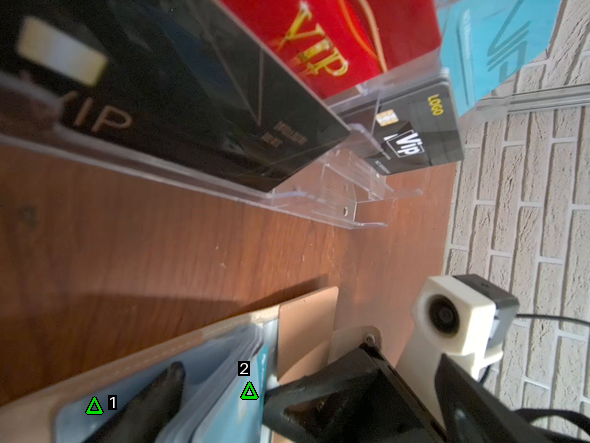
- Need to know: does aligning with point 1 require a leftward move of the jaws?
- yes
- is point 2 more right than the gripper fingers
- no
